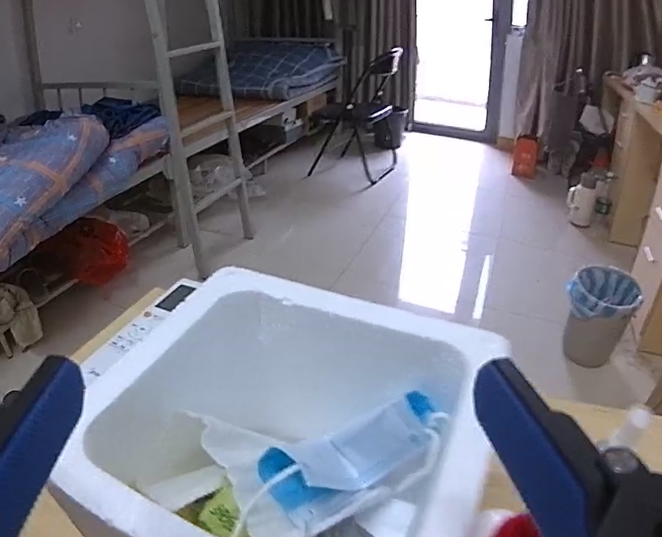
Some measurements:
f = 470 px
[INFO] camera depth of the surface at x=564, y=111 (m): 2.61
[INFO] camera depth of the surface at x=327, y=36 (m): 3.27
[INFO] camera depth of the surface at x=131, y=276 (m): 1.82
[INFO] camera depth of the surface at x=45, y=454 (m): 0.08
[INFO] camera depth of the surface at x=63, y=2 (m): 1.97
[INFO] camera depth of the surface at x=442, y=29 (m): 3.15
